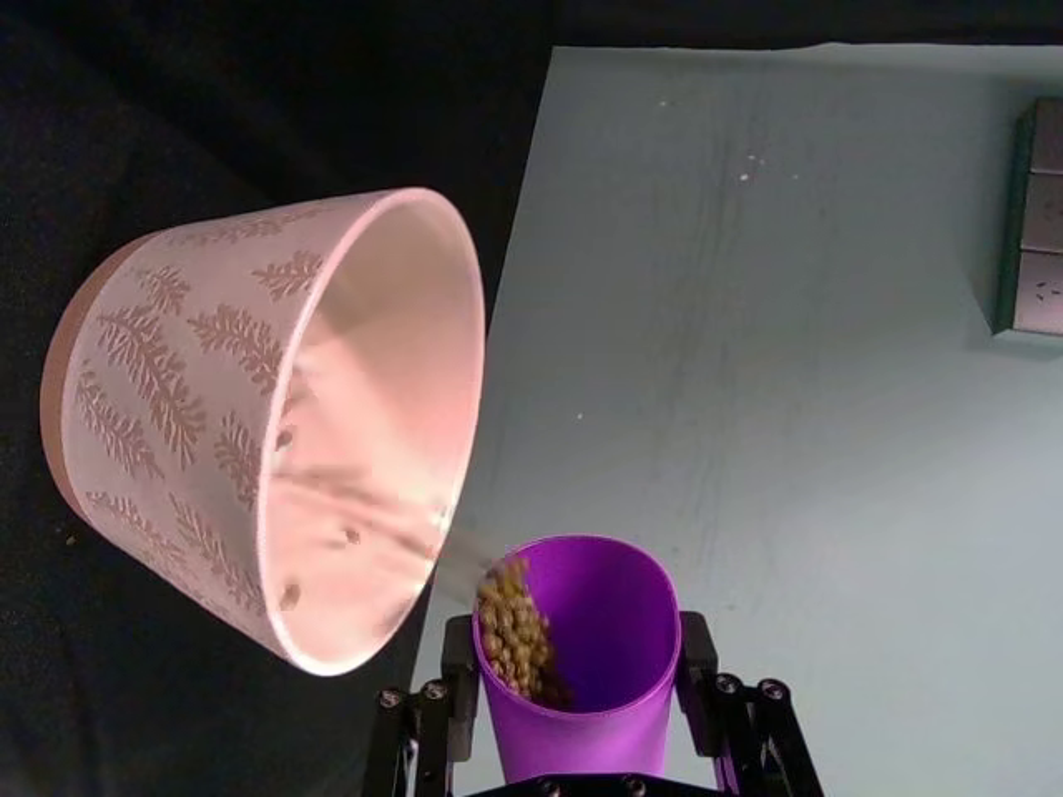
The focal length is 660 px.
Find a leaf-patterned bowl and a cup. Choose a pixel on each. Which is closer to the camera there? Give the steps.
Leaf-patterned bowl: pixel (259, 386), depth ≈ 12.4 cm
Cup: pixel (607, 598), depth ≈ 17.0 cm
Comparison: 12.4 < 17.0
Answer: leaf-patterned bowl
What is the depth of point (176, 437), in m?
0.133
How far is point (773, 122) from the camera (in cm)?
77.8
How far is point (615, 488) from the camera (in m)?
0.750
